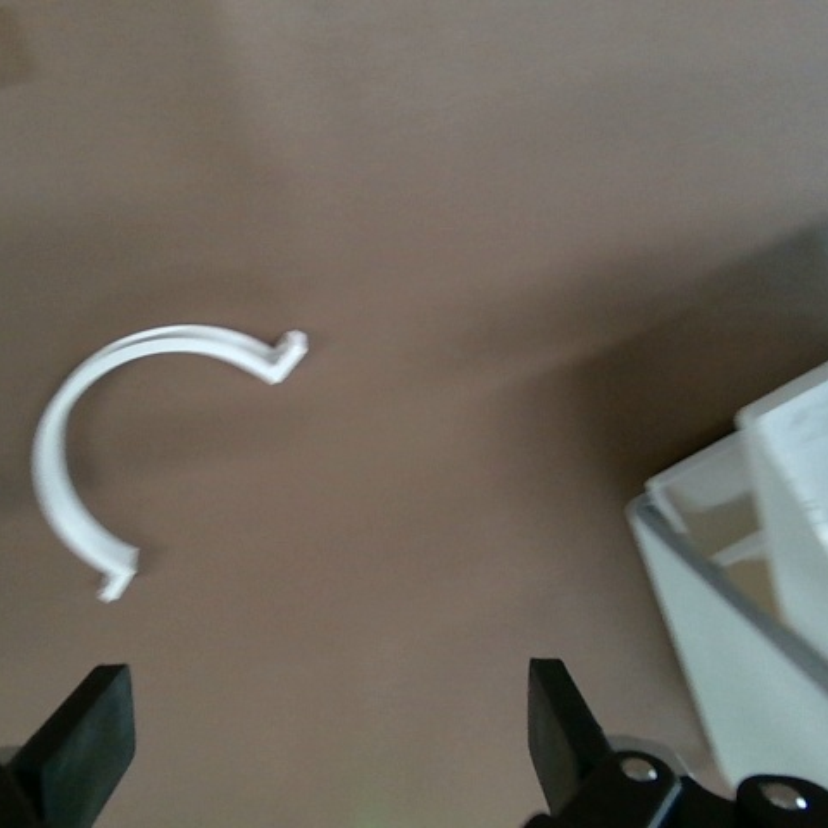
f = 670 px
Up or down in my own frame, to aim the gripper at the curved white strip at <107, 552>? down
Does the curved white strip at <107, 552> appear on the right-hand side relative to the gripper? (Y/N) N
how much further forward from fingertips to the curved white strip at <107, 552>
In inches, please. 9.3
